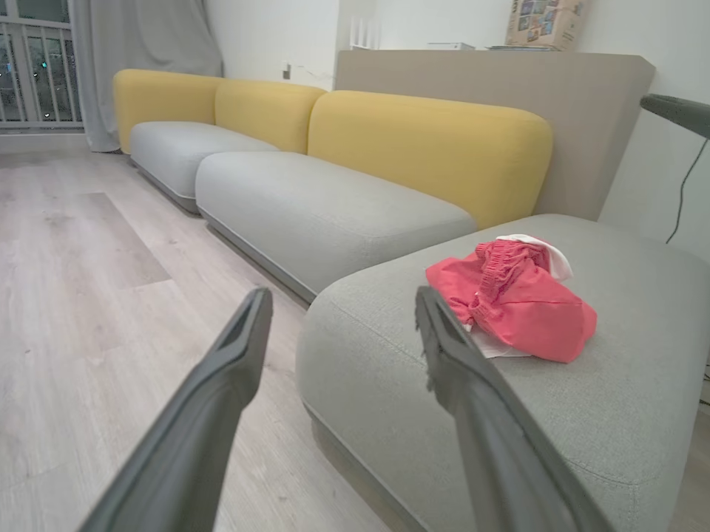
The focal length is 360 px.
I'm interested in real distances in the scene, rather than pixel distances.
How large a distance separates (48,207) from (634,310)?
7.489ft

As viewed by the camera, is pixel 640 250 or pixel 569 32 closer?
pixel 640 250

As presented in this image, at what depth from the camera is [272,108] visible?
2.05 m

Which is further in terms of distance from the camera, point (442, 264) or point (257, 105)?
point (257, 105)

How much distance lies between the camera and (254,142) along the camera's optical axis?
1.90 meters

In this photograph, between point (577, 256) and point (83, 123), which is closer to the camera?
point (577, 256)

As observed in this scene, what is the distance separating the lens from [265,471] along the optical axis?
68.4 centimetres

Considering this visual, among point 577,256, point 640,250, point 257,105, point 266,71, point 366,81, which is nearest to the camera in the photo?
point 577,256

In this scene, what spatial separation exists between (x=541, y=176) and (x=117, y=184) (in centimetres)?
226.7

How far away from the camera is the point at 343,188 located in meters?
1.21

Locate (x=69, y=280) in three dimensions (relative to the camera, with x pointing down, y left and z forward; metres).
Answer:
(0.048, 0.947, 1.175)

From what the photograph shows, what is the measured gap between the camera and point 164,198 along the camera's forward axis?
6.557ft

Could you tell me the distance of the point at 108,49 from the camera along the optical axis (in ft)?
8.57

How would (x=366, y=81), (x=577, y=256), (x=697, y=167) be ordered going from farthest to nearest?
1. (x=366, y=81)
2. (x=697, y=167)
3. (x=577, y=256)

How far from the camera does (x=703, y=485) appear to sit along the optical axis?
74.7cm

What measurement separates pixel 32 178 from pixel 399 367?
103.15 inches

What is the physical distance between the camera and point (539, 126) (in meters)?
1.21

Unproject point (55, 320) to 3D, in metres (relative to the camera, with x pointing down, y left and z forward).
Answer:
(0.153, 0.839, 0.989)

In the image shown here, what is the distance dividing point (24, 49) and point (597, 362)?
3.91m

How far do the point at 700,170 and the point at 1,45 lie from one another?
418.8 centimetres

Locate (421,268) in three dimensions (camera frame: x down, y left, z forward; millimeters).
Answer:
(4, -128, 703)

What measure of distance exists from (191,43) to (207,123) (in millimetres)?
1082

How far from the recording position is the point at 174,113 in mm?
2438
